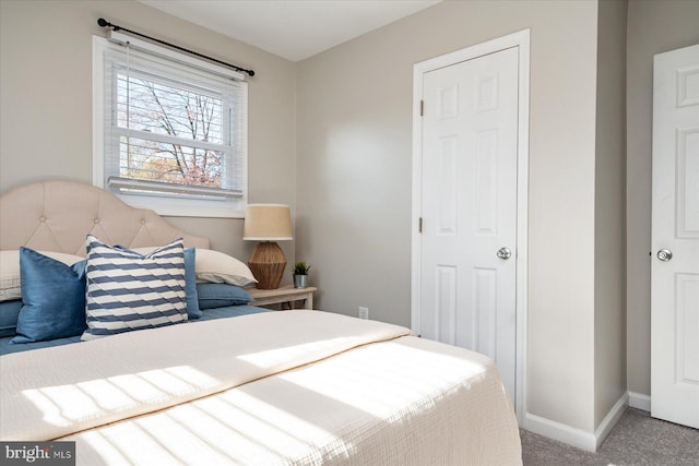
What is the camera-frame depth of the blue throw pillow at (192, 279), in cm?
208.2
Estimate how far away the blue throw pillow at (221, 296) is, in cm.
234.4
